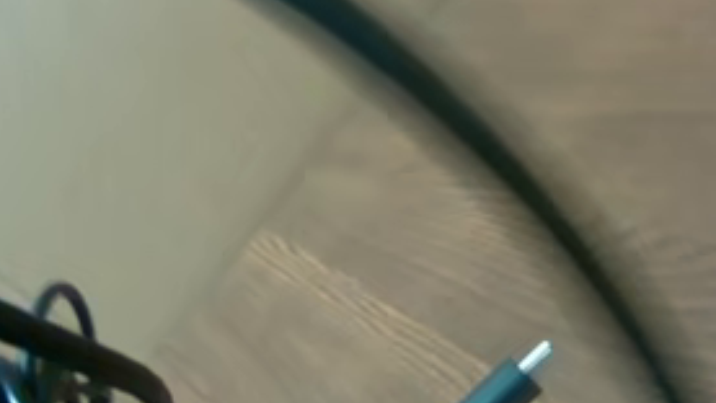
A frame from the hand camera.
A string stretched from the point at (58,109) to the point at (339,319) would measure 15.2 in.
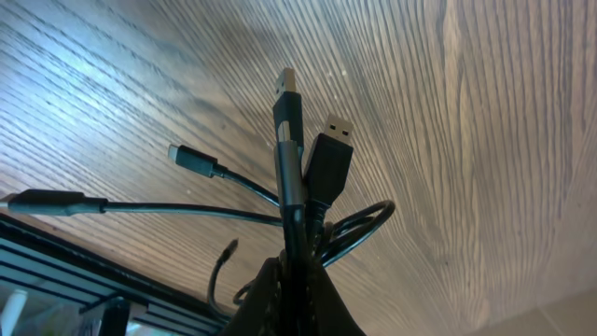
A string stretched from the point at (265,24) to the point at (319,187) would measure 4.6 in.
